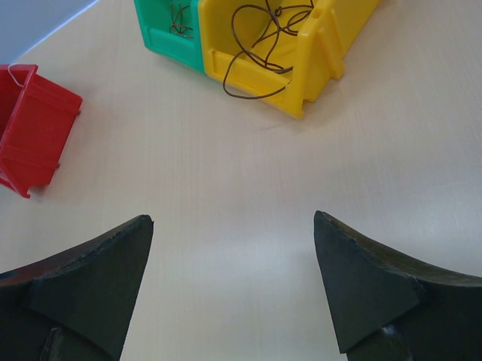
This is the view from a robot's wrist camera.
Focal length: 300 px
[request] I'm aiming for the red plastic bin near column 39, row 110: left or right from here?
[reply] Relative to the gripper, the red plastic bin near column 39, row 110 is on the left.
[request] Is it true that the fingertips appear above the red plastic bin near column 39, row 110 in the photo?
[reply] No.
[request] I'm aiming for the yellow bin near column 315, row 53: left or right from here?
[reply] Relative to the gripper, the yellow bin near column 315, row 53 is on the right.
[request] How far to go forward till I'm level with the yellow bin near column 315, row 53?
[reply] In the gripper's forward direction, the gap from the tips to the yellow bin near column 315, row 53 measures 13.8 centimetres.
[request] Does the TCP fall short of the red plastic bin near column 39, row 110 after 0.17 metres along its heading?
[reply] Yes
